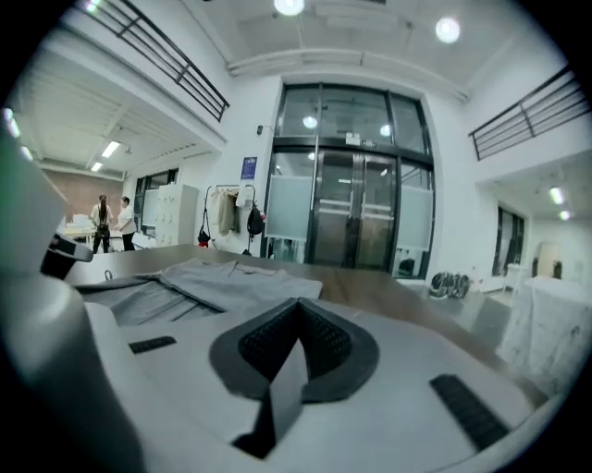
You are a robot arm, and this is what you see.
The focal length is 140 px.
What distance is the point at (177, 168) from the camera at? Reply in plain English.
Roughly 305 cm from the viewpoint.
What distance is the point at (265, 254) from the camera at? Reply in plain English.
Roughly 286 cm from the viewpoint.
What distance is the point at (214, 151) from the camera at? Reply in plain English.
Roughly 248 cm from the viewpoint.
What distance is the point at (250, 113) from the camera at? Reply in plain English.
Roughly 237 cm from the viewpoint.
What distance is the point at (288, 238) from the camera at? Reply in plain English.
Roughly 271 cm from the viewpoint.
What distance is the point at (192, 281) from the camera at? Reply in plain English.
Roughly 31 cm from the viewpoint.
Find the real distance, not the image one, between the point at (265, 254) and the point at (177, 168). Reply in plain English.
roughly 361 cm
